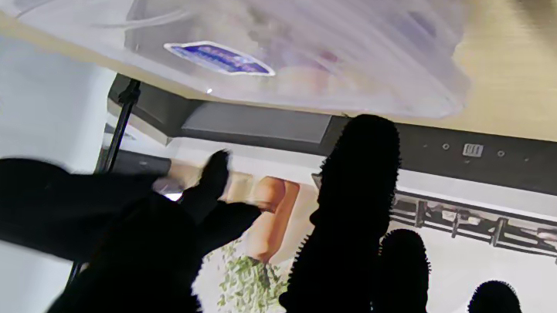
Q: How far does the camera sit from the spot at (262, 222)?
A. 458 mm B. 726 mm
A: B. 726 mm
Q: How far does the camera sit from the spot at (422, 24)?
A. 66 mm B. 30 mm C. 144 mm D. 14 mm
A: C. 144 mm
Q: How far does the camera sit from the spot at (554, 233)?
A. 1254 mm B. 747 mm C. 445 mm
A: C. 445 mm
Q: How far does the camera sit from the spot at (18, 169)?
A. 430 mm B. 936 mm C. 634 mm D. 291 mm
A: D. 291 mm
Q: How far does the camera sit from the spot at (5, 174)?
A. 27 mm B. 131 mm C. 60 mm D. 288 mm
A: D. 288 mm
